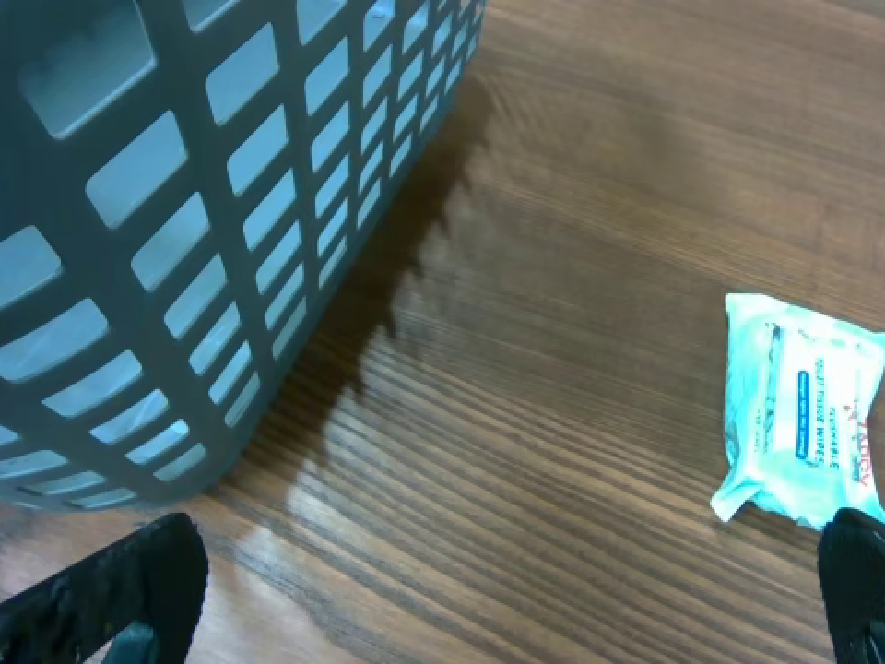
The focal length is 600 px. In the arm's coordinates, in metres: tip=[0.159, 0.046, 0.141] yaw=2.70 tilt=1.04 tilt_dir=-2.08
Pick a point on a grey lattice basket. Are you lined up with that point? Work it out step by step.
Grey lattice basket: pixel (176, 141)
Spot straight below the gripper: (460, 647)
Error right in the picture ≈ -0.075 m
Error up in the picture ≈ 0.081 m
Picture right, in the arm's axes = (cos(yaw), sin(yaw)) = (cos(2.70), sin(2.70)) = (-0.904, 0.427)
Picture up, in the arm's axes = (-sin(yaw), cos(yaw)) = (-0.427, -0.904)
Move = error right × picture right + error up × picture up = -0.075 × (-0.904, 0.427) + 0.081 × (-0.427, -0.904) = (0.033, -0.105) m
New position = tip + move = (0.159, 0.046) + (0.033, -0.105) = (0.192, -0.059) m
Length of the move = √(0.033² + (-0.105)²) = 0.110 m
Lined up (within 0.02 m)? 0.110 ≥ 0.02, so no
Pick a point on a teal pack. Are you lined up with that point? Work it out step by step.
Teal pack: pixel (806, 360)
Spot straight below the gripper: (460, 647)
Error right in the picture ≈ 0.152 m
Error up in the picture ≈ 0.118 m
Picture right, in the arm's axes = (cos(yaw), sin(yaw)) = (cos(2.70), sin(2.70)) = (-0.904, 0.427)
Picture up, in the arm's axes = (-sin(yaw), cos(yaw)) = (-0.427, -0.904)
Move = error right × picture right + error up × picture up = 0.152 × (-0.904, 0.427) + 0.118 × (-0.427, -0.904) = (-0.188, -0.042) m
New position = tip + move = (0.159, 0.046) + (-0.188, -0.042) = (-0.029, 0.004) m
Length of the move = √((-0.188)² + (-0.042)²) = 0.193 m
Lined up (within 0.02 m)? 0.193 ≥ 0.02, so no
